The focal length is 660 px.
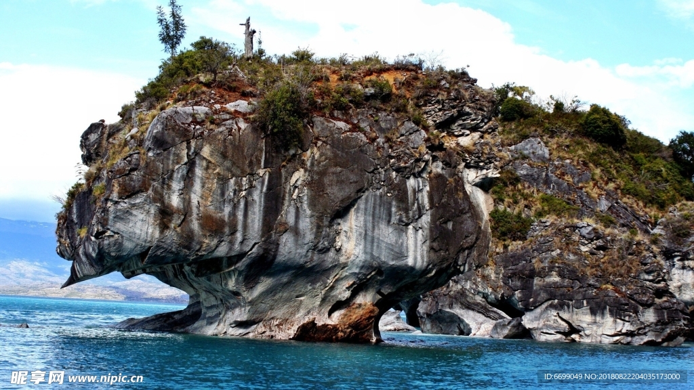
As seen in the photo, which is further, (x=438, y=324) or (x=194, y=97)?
(x=438, y=324)

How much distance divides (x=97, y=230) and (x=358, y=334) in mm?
15312

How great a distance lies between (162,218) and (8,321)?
2633 cm

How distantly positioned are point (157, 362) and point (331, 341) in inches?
523

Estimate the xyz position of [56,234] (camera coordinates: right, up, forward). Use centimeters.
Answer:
(-1698, -232, 3853)

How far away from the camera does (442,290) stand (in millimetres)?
55969

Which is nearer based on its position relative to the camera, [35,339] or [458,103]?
[35,339]

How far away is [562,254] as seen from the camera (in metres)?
46.6

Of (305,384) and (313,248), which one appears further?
(313,248)

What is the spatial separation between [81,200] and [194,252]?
7816mm

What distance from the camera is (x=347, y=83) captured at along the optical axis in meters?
41.1

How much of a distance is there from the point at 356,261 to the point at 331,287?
2051 millimetres

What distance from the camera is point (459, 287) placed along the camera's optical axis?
2124 inches

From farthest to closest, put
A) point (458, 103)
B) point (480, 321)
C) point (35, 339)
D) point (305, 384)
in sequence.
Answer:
point (480, 321)
point (458, 103)
point (35, 339)
point (305, 384)

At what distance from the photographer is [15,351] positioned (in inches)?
1116

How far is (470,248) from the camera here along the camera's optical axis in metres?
40.8

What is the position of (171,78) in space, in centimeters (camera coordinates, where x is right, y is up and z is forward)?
(-1083, 718, 4072)

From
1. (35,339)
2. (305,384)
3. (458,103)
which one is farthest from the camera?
(458,103)

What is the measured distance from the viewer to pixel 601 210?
50219 millimetres

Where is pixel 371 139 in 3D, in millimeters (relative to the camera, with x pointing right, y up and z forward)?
(1448, 3233, 38562)

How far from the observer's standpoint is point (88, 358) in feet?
85.5

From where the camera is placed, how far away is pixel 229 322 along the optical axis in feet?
121

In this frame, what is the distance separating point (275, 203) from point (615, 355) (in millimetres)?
20376
